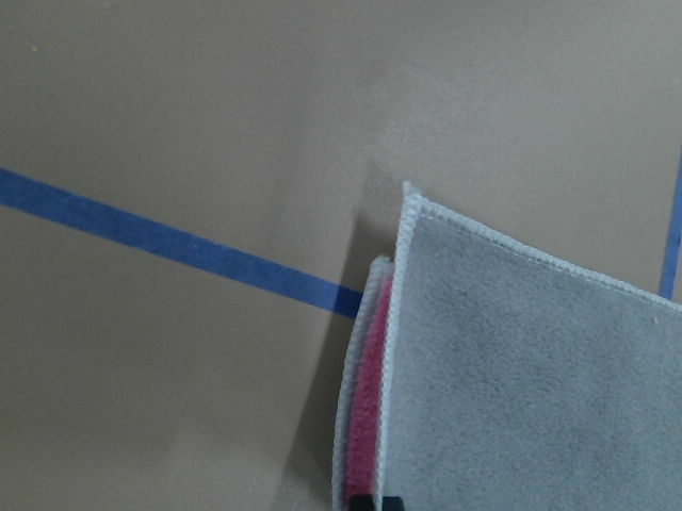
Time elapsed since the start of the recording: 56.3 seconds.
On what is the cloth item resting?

The cloth is resting on a plain greyish surface marked with blue strips.

Tell me whether point (630, 252) is closer to the camera than point (360, 42). (Y/N)

N

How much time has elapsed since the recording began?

56.3 seconds

Say the depth of point (20, 401). Use cm. Spell it out.

fifteen centimetres

how far away is point (613, 485) from point (472, 471)
Use cm. Spell it out.

eight centimetres

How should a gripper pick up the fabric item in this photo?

Pinch an edge gently and lift slowly.

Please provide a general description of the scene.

A folded grey cloth with a pale stitched border lies at the lower right, with a pink layer visible along its left side. The surface beneath it is plain and greyish, with blue strips running across it. A small dark tip is visible at the bottom edge of the photo.

Of point (201, 152) and the towel located at (533, 384), which sits deeper in the scene?

the towel located at (533, 384)

